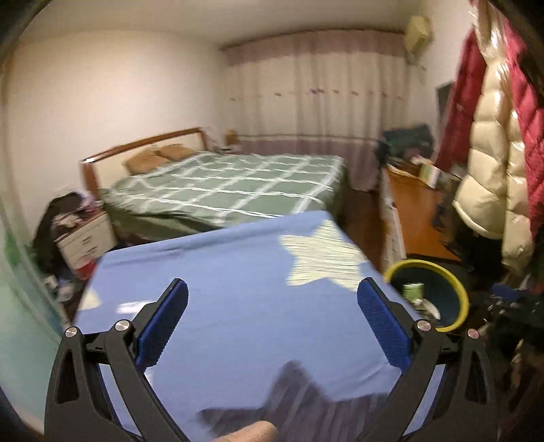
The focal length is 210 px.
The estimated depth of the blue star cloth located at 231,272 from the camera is 406 mm.
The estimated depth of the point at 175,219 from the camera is 1126 mm.
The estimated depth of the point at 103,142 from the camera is 1610 mm.
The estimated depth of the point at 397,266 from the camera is 439 mm.
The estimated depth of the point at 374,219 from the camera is 2166 mm.
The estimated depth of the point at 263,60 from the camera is 2565 mm.
